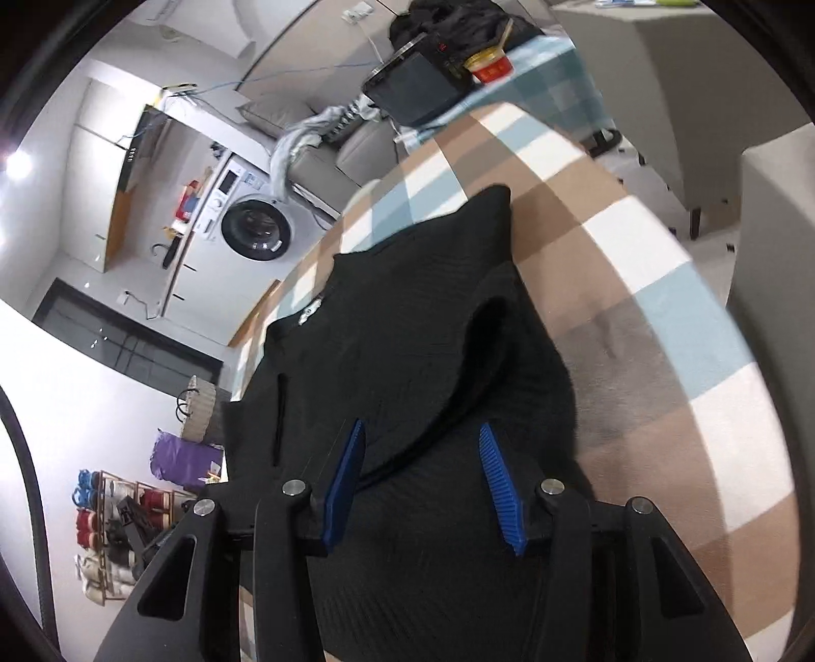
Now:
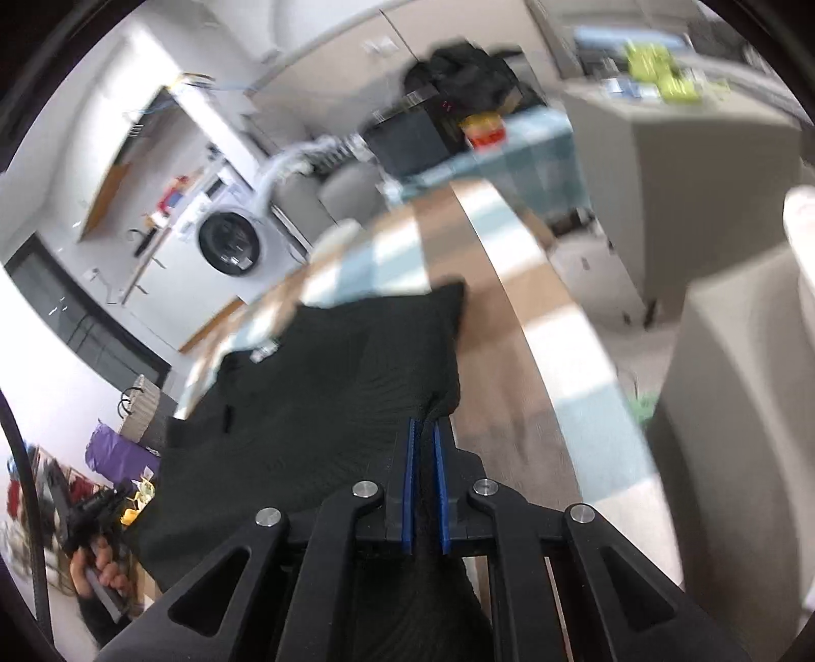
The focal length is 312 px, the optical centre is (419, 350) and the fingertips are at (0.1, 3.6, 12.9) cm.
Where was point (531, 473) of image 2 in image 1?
[623, 370]
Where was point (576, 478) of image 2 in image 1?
[673, 370]
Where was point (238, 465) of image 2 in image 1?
[299, 425]
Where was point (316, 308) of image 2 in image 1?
[354, 253]
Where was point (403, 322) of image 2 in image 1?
[448, 237]
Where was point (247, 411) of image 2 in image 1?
[300, 374]
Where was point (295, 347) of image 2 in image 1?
[339, 297]
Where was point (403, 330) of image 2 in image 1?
[452, 243]
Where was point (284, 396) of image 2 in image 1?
[338, 344]
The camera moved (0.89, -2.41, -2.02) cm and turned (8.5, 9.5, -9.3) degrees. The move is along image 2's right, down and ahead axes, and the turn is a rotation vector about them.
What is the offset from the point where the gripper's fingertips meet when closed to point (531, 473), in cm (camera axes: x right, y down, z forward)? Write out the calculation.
Same point in image 1: (623, 370)
Lens distortion: too large to triangulate
Depth ≈ 15.3 cm
Right of the camera ≈ 6.1 cm
Down from the camera ≈ 6.7 cm
From the fingertips = (right, down, depth) − fingertips = (6.1, 6.7, 15.3) − (0.1, 3.6, 12.9) = (6.0, 3.1, 2.4) cm
Would closing now pinch that exact spot? no
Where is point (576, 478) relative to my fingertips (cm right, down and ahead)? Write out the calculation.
Same point in image 1: (673, 370)
Lens distortion: too large to triangulate
Depth ≈ 13.8 cm
Right of the camera ≈ 8.2 cm
Down from the camera ≈ 6.7 cm
From the fingertips = (right, down, depth) − fingertips = (8.2, 6.7, 13.8) − (0.1, 3.6, 12.9) = (8.1, 3.1, 0.9) cm
Would closing now pinch that exact spot? no
